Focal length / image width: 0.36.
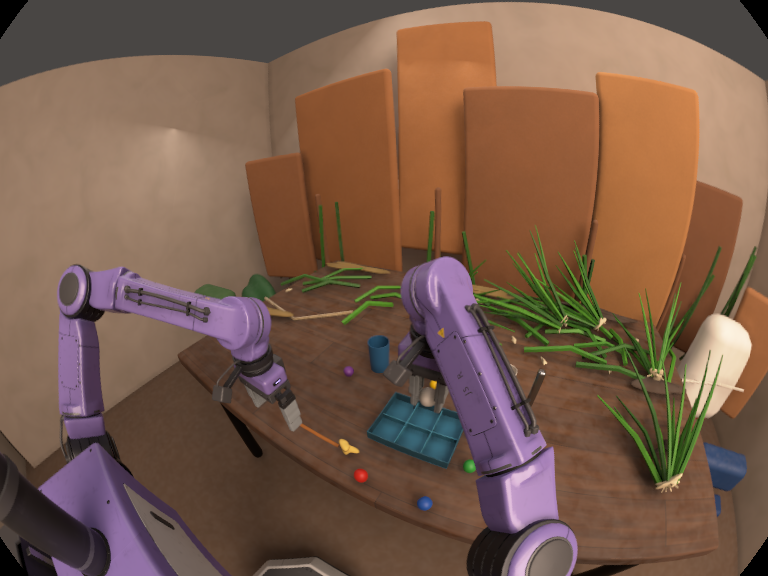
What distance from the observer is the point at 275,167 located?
5.725 feet

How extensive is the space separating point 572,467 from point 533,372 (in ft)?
1.235

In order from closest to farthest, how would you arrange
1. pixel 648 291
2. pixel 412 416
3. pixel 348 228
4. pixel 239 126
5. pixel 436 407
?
pixel 436 407, pixel 412 416, pixel 648 291, pixel 348 228, pixel 239 126

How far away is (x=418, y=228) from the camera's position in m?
1.736

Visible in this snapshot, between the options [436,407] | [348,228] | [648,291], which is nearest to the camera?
[436,407]

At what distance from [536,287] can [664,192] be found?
32.84 inches

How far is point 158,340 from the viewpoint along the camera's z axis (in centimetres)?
181.1

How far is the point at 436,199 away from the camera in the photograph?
131.8 centimetres

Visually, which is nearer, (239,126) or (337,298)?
(337,298)

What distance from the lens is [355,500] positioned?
1094 millimetres

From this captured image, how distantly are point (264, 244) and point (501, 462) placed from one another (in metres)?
2.239

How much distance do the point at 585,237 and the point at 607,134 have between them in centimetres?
53.6

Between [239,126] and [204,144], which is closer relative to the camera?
[204,144]

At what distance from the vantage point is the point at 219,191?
212.4 centimetres

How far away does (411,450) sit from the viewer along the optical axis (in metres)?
0.576

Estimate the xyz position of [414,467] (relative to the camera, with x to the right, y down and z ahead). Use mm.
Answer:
(73, 429, 561)

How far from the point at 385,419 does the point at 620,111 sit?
1594 millimetres

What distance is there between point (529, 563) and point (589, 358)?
3.013 feet

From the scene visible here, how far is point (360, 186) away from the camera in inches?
62.28

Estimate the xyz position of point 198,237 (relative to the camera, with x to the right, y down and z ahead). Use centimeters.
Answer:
(-165.2, -45.0, 204.5)

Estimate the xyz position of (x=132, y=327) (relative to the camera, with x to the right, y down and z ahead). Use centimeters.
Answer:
(-205.7, 32.3, 157.6)

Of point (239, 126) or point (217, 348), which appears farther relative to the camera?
point (239, 126)

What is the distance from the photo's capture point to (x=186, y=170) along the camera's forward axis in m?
1.770
